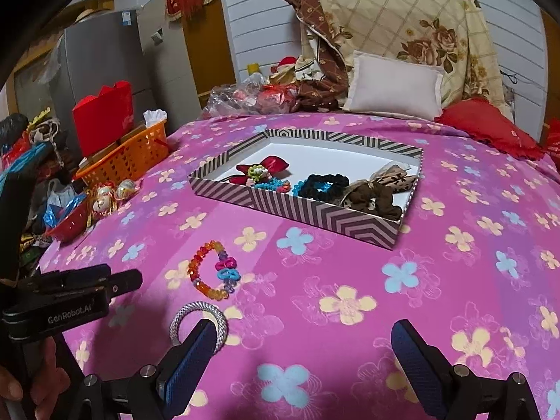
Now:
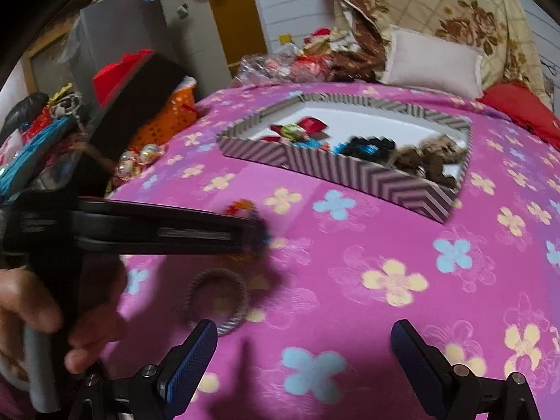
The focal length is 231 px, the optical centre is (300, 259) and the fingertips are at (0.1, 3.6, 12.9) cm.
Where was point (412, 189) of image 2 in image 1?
[360, 223]
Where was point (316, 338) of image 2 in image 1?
[284, 355]
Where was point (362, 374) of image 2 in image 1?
[324, 382]
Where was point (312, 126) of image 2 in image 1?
[275, 165]
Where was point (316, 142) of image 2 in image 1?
[278, 181]
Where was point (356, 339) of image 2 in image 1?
[317, 354]
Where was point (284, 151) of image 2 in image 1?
[249, 193]
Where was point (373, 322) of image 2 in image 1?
[330, 339]
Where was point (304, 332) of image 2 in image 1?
[274, 350]
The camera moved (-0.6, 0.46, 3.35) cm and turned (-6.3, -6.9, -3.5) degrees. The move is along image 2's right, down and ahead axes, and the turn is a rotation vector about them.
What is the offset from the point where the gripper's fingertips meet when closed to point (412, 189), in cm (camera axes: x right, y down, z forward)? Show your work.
Match in image 1: (360, 223)
Lens distortion: too large to triangulate
Depth by eye ≈ 17.0 cm
Right of the camera ≈ 9.3 cm
Down from the camera ≈ -5.8 cm
From the fingertips = (right, down, depth) − fingertips = (9.3, -5.8, 17.0) − (0.1, 3.6, 12.9) = (9.2, -9.4, 4.1) cm
Would closing now pinch that exact spot? no
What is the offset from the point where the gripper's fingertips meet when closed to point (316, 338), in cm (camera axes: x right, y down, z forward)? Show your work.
Match in image 1: (284, 355)
Lens distortion: too large to triangulate
Depth by eye ≈ 13.8 cm
Right of the camera ≈ 1.0 cm
Down from the camera ≈ 4.9 cm
From the fingertips = (right, down, depth) − fingertips = (1.0, 4.9, 13.8) − (0.1, 3.6, 12.9) = (0.9, 1.3, 0.9) cm
Would closing now pinch that exact spot? maybe
